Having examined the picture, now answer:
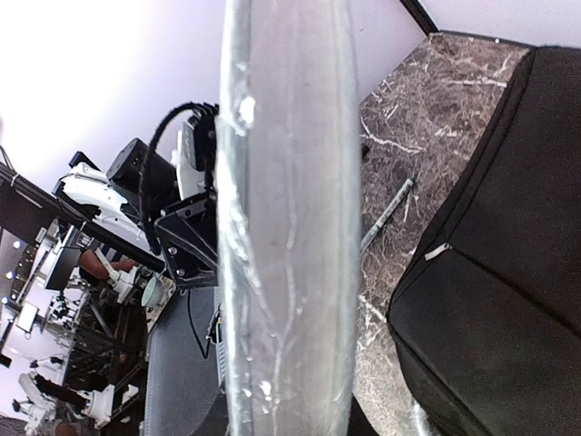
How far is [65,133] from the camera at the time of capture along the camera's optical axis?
0.640 meters

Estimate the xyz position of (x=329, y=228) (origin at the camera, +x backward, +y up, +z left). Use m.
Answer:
(-0.064, -0.002, -0.010)

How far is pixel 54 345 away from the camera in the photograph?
8.550 feet

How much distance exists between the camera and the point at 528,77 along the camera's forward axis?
259 millimetres

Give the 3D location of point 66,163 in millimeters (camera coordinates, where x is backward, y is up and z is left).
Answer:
(-680, 147, 571)

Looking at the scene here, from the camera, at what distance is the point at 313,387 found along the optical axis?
65mm

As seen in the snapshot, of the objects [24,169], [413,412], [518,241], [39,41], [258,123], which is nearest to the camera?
[258,123]

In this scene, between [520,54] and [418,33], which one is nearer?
[520,54]

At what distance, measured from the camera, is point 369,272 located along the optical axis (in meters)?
0.429

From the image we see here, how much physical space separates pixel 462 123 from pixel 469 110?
0.029m

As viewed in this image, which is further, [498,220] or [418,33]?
[418,33]

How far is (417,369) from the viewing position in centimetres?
8.4

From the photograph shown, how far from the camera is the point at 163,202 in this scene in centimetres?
31.3

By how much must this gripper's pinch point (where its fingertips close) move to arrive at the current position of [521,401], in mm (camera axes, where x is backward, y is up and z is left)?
(-66, -87, -182)

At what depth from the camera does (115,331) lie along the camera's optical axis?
306.5cm

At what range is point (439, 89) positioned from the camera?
49.7cm

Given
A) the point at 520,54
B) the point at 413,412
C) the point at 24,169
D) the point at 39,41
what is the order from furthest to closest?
the point at 24,169, the point at 39,41, the point at 520,54, the point at 413,412

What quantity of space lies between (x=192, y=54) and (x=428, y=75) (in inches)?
20.15

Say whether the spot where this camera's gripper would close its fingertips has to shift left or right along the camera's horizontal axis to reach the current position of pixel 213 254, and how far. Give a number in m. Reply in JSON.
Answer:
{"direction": "left", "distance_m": 0.049}

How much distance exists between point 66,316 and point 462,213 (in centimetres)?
388.7

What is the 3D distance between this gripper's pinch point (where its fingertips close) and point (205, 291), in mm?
733

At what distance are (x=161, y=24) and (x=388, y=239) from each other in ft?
2.078

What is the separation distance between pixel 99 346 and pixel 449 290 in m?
3.771

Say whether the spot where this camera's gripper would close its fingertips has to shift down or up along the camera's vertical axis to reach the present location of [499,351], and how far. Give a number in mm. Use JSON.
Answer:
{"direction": "down", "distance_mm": 58}

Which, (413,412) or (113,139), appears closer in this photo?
(413,412)

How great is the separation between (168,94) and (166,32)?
149 mm

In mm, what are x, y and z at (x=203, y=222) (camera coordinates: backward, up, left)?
(-274, -3, 70)
